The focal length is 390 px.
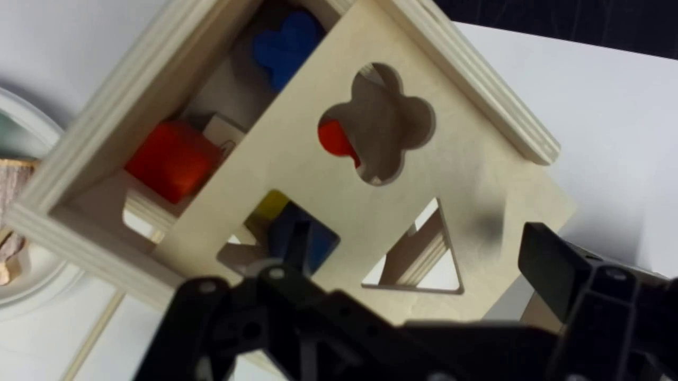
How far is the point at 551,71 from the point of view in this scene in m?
0.303

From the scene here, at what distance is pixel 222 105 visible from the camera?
240 millimetres

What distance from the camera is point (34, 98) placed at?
22.2cm

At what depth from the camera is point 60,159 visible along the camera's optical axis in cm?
11.1

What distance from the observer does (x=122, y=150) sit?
0.150 metres

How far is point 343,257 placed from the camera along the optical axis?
15.2 cm

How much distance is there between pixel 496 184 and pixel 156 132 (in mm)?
162

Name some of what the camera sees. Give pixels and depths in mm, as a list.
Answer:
- lid [352,211]: 149 mm
- wooden box [119,106]: 113 mm

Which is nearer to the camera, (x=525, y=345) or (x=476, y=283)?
(x=525, y=345)

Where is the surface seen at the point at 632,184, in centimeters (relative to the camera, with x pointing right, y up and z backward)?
(25.9, 0.7, -34.8)

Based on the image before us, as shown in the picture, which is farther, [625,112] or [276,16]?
[625,112]

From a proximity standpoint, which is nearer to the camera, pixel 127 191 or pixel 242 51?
pixel 127 191

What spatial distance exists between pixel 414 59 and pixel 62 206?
0.126 m

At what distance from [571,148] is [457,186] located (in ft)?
0.730

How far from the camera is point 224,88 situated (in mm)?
238

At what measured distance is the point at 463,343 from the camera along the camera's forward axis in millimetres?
90

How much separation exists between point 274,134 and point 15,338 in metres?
0.252

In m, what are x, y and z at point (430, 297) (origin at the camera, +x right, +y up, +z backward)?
(0.038, -0.045, -0.166)
